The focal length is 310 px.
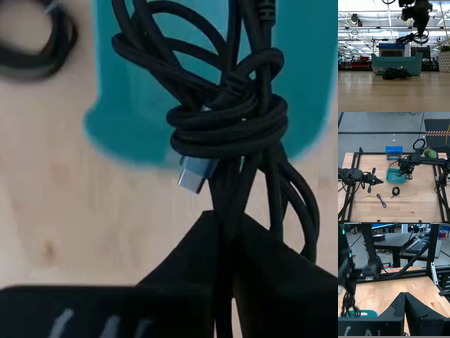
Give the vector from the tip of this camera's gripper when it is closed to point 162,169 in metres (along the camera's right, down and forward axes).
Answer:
(-0.022, -0.019, 0.153)

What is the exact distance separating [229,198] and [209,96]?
0.031 metres

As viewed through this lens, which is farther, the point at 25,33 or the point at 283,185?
the point at 25,33

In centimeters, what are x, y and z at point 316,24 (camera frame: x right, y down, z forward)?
(9.4, -9.2, 18.8)

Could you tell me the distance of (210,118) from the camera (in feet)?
0.281

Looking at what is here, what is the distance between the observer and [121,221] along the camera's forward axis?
0.278 metres

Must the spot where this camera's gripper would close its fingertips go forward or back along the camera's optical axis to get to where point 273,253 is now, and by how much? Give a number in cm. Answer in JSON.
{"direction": "back", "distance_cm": 3.8}

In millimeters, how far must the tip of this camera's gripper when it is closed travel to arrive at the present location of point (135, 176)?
165

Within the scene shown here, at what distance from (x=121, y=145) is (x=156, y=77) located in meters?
0.110

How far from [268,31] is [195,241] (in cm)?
6.5

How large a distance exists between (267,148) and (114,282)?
0.252 m

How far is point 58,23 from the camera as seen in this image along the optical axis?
0.226 meters

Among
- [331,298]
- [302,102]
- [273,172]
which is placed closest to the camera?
[331,298]

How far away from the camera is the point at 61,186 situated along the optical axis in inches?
10.76

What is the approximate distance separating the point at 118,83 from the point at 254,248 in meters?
0.177

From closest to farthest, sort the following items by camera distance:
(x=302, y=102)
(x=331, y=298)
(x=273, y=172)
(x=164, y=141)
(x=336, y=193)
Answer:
(x=331, y=298), (x=273, y=172), (x=302, y=102), (x=164, y=141), (x=336, y=193)

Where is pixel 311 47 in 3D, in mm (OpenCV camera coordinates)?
(93, -80, 194)

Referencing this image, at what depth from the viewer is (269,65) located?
0.291 ft

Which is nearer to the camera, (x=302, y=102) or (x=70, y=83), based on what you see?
(x=302, y=102)

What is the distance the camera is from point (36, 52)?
0.240 m

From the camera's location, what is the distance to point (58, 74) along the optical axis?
248 millimetres

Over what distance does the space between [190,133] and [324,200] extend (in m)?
0.217

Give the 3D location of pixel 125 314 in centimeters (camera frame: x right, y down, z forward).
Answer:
(-0.5, 1.7, 3.6)

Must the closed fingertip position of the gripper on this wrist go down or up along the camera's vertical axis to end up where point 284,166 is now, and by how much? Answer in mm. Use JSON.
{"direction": "up", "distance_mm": 20}

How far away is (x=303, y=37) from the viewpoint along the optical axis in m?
0.203

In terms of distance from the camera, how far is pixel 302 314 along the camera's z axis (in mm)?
45

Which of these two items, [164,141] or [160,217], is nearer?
[164,141]
